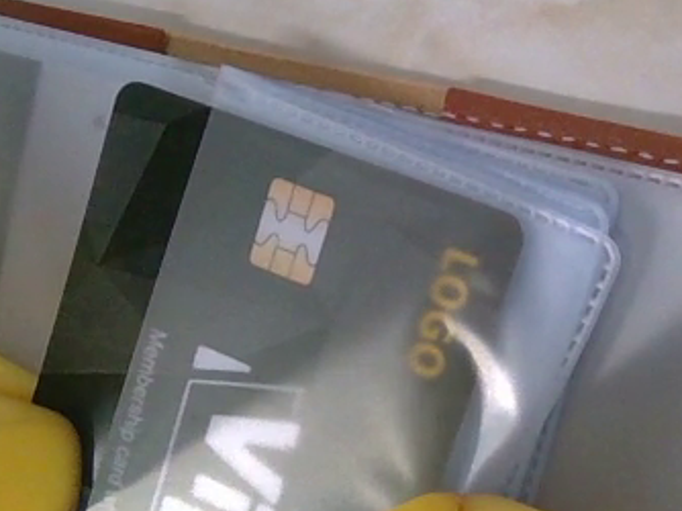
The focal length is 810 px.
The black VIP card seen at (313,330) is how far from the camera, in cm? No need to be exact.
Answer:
About 10 cm.
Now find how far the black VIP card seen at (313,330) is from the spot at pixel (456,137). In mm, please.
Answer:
About 28 mm.
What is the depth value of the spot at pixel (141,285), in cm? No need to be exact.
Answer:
About 11 cm.
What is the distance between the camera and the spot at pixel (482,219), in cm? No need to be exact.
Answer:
About 9 cm.
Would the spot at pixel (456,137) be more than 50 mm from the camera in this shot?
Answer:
Yes.
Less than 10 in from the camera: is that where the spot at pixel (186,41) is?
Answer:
Yes.
